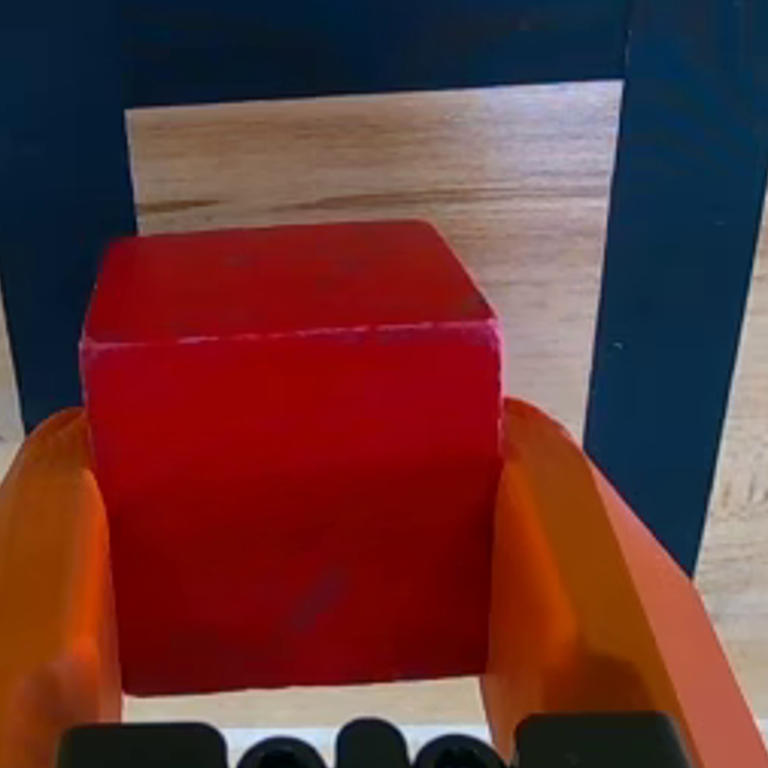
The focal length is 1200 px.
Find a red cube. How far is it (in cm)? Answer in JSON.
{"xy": [289, 384], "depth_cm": 11.5}
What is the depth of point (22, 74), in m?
0.150
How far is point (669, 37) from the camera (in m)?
0.145
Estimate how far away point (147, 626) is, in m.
0.126
